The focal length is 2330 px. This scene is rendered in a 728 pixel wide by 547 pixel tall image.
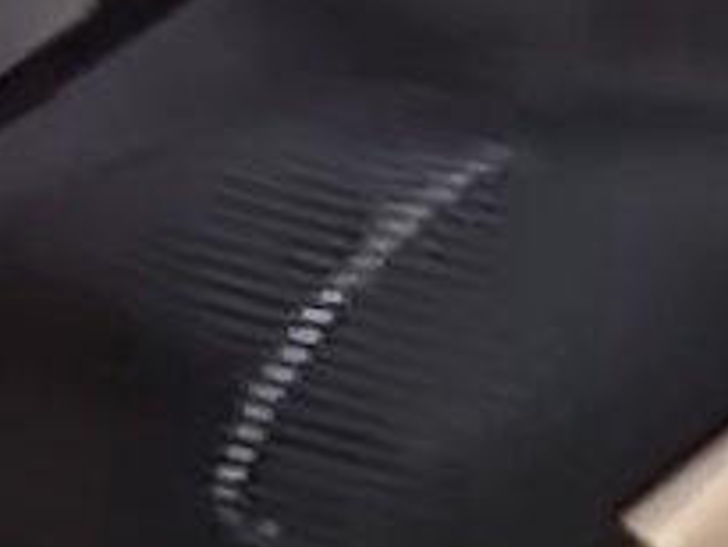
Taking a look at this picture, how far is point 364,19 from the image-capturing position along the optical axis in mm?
507

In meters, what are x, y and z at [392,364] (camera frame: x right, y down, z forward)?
(0.006, 0.018, 0.468)

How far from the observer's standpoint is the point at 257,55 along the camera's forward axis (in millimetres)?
504

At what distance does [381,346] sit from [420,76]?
61 mm

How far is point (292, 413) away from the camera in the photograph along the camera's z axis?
464mm

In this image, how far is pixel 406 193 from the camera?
18.42 inches

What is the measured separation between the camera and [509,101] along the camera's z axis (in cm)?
47.6

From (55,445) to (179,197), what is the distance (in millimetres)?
55

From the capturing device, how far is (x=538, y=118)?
1.548ft

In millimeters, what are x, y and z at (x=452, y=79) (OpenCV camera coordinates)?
(18, -40, 488)

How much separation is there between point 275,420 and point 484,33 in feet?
0.320

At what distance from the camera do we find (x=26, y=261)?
47.7 centimetres

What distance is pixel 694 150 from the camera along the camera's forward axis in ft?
1.547

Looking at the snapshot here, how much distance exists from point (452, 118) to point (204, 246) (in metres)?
0.056

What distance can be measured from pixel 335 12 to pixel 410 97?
0.124 ft

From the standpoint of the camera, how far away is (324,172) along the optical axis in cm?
47.4

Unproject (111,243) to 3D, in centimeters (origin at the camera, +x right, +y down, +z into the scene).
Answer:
(-5.0, -0.6, 47.8)

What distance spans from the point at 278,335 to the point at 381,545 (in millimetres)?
47
